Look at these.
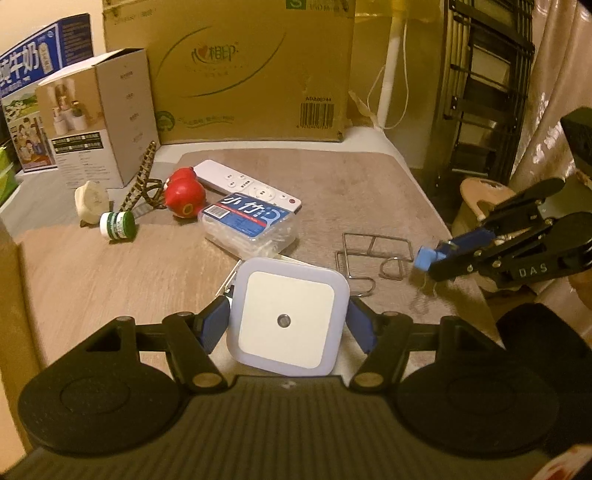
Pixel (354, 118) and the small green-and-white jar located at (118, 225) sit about 19.4 in from each other.
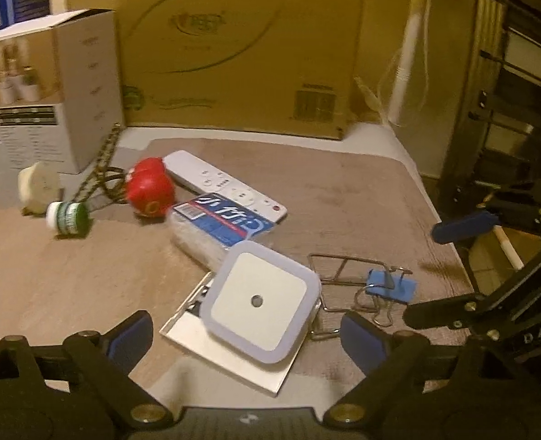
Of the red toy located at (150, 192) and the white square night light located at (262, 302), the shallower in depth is the white square night light.
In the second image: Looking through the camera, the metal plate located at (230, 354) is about 8.3 in away.
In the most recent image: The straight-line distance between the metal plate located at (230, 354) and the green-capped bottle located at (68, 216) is 7.3 in.
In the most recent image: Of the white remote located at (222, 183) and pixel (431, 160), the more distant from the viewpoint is pixel (431, 160).
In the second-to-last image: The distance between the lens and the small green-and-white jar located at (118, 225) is 9.6 in.
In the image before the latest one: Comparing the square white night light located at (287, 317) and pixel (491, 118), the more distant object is pixel (491, 118).
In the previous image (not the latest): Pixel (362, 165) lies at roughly 15.6 in from the camera.
